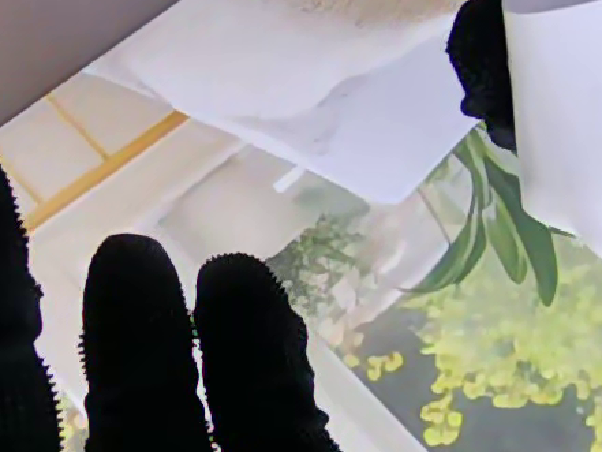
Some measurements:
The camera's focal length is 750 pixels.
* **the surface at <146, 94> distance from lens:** 496mm.
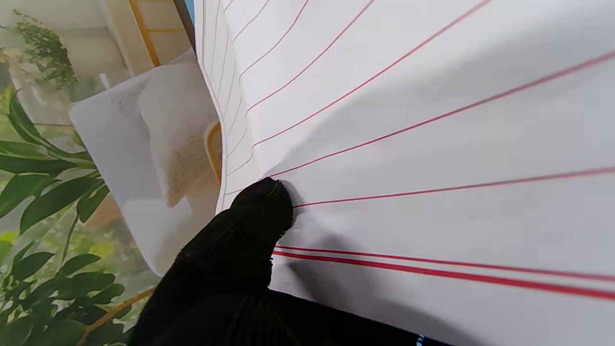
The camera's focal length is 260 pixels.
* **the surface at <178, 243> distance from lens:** 435mm.
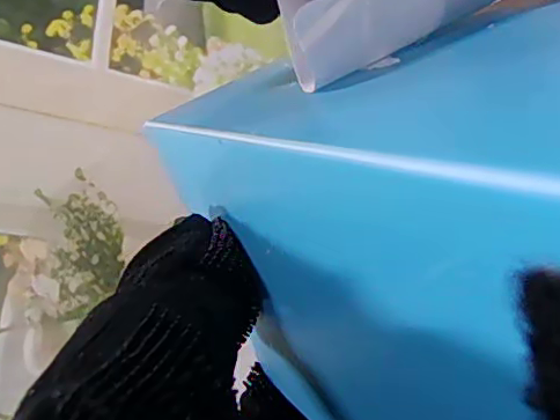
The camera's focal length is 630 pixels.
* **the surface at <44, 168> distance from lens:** 434mm.
